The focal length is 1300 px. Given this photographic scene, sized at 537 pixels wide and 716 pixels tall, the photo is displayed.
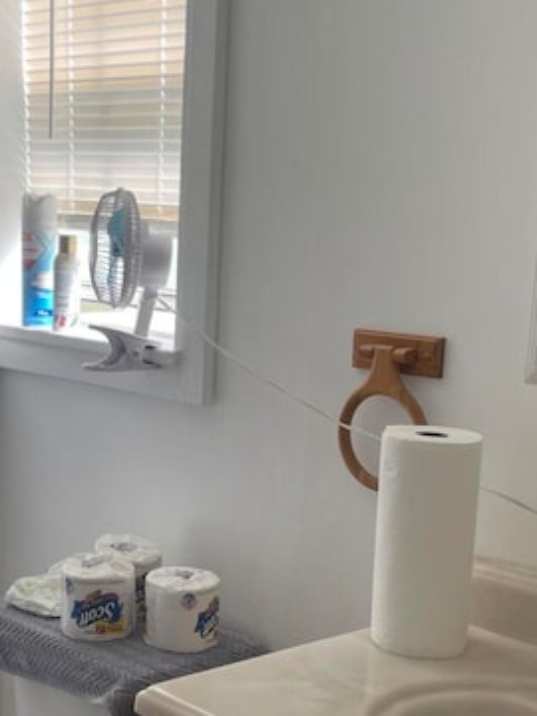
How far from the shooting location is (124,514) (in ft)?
7.57

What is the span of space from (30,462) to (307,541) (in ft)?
2.48

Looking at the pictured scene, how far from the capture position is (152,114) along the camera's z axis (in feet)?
7.60

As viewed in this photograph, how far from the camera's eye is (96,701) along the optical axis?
185cm

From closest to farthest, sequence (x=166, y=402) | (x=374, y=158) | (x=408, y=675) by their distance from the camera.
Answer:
(x=408, y=675)
(x=374, y=158)
(x=166, y=402)

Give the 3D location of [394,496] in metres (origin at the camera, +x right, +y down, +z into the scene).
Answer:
(0.15, 0.17, 1.59)

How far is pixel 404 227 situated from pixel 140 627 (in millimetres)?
742

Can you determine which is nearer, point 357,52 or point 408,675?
point 408,675

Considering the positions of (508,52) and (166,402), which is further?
(166,402)

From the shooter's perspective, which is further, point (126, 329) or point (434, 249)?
point (126, 329)

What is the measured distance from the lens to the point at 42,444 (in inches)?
97.7

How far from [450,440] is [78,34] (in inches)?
48.8

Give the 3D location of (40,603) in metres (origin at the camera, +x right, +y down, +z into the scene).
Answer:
(-0.37, 0.40, 2.06)

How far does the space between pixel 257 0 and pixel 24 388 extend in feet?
2.94

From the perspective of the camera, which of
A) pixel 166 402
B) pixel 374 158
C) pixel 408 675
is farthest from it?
pixel 166 402

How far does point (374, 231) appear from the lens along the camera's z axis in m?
1.87

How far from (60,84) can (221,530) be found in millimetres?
922

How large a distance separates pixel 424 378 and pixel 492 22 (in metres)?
0.47

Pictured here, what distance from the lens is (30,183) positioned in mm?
2527

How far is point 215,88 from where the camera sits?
205 cm

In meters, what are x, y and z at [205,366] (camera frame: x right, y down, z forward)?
(-0.10, 0.02, 2.10)

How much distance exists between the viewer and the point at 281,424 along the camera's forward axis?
2.01 meters

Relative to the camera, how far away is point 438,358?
178 cm
